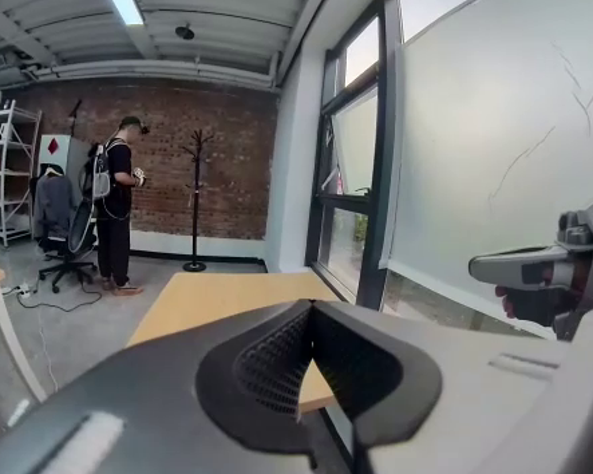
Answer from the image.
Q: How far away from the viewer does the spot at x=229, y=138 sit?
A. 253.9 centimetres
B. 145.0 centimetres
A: A.
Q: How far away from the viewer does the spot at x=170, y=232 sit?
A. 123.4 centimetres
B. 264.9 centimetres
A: B.
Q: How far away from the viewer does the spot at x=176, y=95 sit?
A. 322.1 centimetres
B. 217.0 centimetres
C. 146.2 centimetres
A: B.
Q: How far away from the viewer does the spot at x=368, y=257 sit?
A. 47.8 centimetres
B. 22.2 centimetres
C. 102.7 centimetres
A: C.
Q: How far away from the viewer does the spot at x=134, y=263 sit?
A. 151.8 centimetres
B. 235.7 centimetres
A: B.
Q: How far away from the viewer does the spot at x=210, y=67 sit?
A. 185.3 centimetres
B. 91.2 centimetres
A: A.
